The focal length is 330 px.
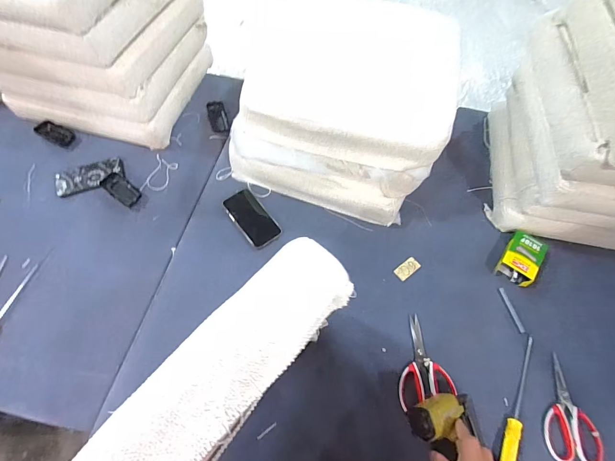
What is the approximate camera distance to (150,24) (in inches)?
31.18

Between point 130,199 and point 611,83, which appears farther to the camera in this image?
point 130,199

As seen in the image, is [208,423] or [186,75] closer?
[208,423]

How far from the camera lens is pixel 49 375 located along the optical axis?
0.643 metres

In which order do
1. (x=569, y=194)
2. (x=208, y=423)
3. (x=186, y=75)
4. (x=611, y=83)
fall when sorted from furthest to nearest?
(x=186, y=75)
(x=569, y=194)
(x=611, y=83)
(x=208, y=423)

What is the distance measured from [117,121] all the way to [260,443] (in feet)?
2.741

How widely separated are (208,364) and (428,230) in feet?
2.244

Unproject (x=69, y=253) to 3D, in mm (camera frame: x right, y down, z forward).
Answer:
(-560, 53, 775)

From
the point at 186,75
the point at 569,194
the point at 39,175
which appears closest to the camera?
the point at 569,194

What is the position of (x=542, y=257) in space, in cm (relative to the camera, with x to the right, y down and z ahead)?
(55.8, 6.5, 78.0)

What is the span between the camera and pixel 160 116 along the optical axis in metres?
0.891

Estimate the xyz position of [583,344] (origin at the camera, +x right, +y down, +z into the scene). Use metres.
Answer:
(0.614, 0.252, 0.731)

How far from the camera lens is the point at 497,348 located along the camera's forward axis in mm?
697

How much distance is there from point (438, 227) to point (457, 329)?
25.1 cm

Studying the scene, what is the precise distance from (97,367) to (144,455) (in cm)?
52.1

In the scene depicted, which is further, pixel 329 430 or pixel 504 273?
pixel 504 273

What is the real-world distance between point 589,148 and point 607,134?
3.7cm

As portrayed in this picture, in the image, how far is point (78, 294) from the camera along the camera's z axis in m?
0.734

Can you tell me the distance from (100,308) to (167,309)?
0.145 metres

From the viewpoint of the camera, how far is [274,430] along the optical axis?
61.6cm

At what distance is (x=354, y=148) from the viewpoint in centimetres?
69.9

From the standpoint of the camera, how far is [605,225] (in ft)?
2.413

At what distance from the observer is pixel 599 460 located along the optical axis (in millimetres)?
600
